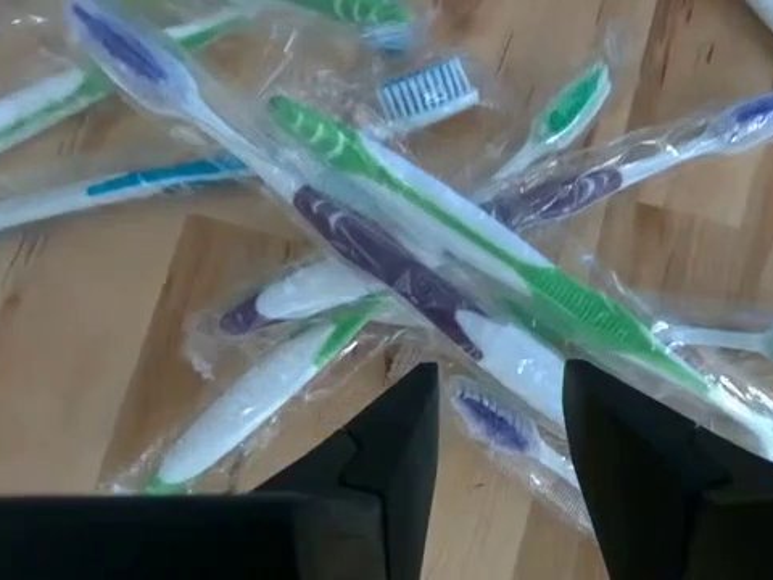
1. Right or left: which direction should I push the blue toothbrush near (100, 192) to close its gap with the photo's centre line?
right
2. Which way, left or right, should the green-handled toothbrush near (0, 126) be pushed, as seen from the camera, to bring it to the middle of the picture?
right
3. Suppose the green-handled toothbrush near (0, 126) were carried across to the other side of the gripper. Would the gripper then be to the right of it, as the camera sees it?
no
